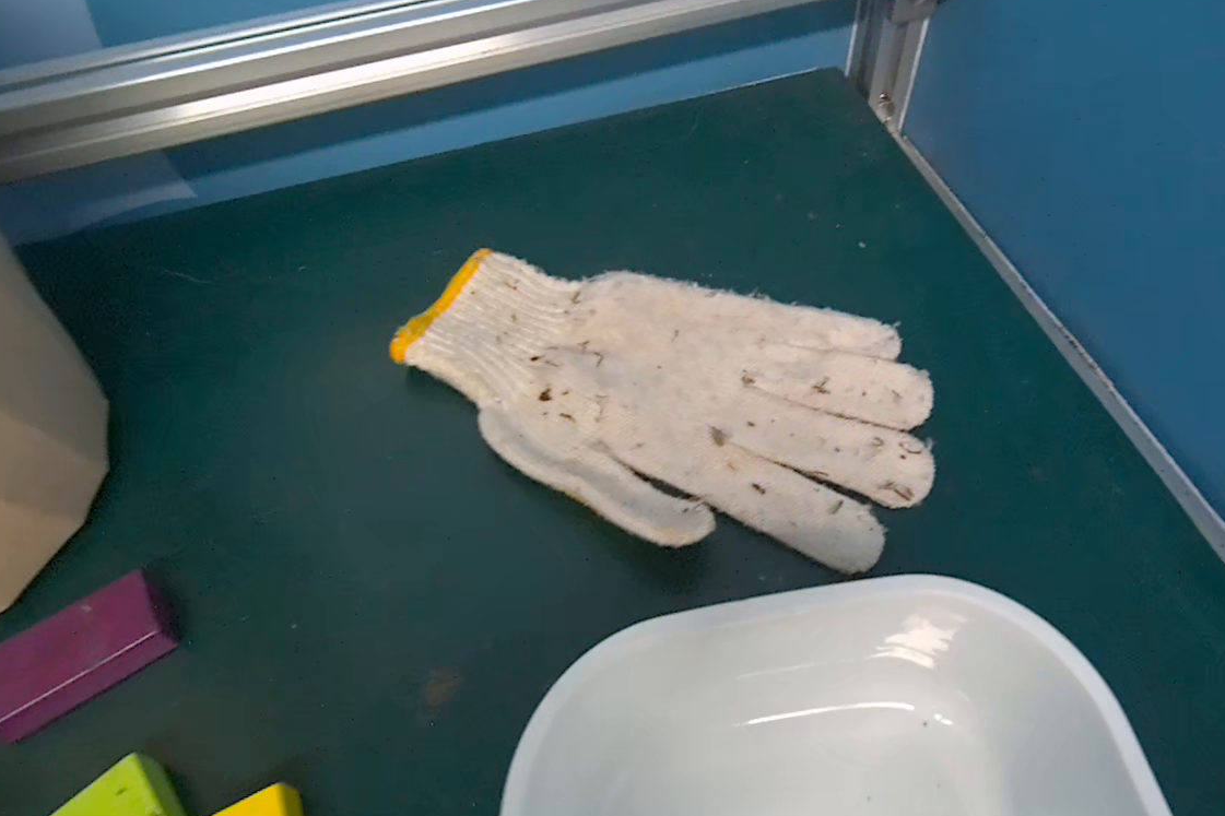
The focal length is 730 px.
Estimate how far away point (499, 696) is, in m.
0.26
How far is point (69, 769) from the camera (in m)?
0.25
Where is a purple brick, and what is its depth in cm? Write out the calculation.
Pixel: (47, 670)
Edges: (44, 620), (89, 698)
Size in the image = sqrt((89 - 44)^2 + (698 - 620)^2) = 90 px
Actual size ≈ 3.2 cm
Depth = focal length * actual size / size in the image = 730 * 3.2 / 90 = 26.0 cm
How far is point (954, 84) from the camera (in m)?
0.42
